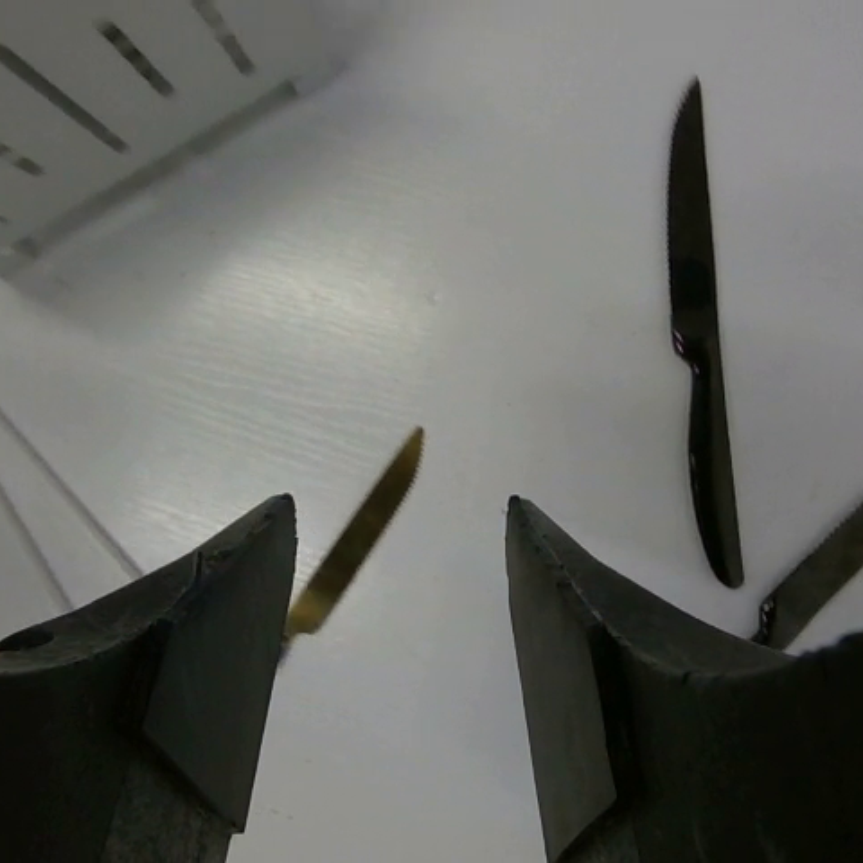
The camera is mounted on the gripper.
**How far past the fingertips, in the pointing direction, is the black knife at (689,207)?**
About 7.2 in.

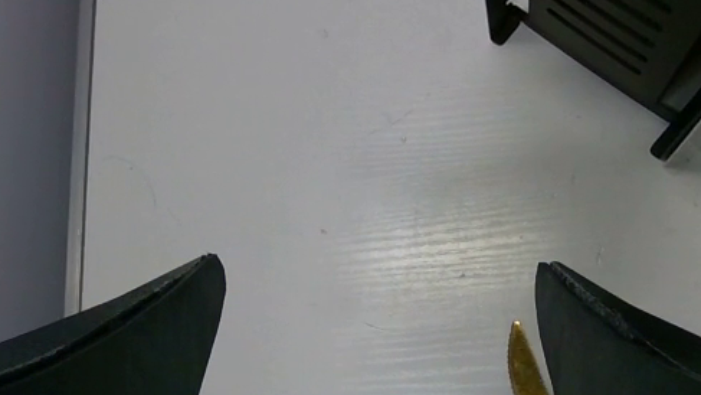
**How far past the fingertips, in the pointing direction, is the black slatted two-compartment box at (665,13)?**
About 3.6 in.

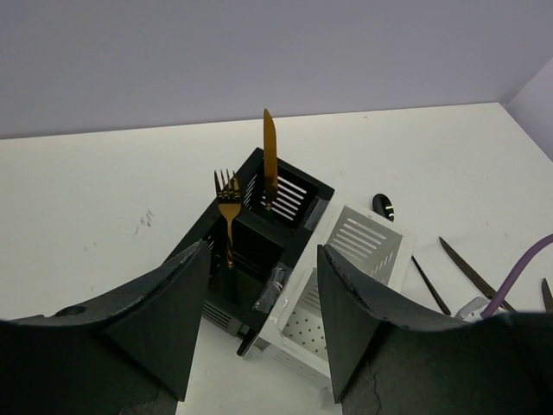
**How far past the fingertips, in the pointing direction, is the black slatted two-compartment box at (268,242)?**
About 4.5 in.

